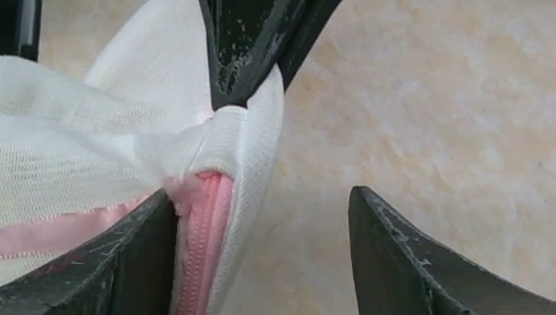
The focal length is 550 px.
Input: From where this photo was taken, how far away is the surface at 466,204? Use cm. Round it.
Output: 43 cm
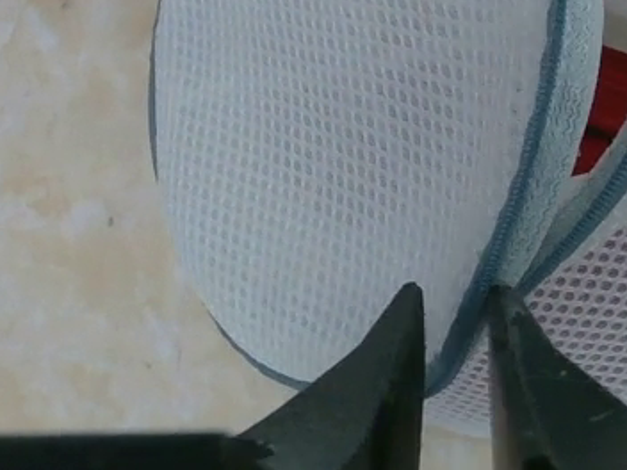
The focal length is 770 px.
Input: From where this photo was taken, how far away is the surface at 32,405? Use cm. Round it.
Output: 38 cm
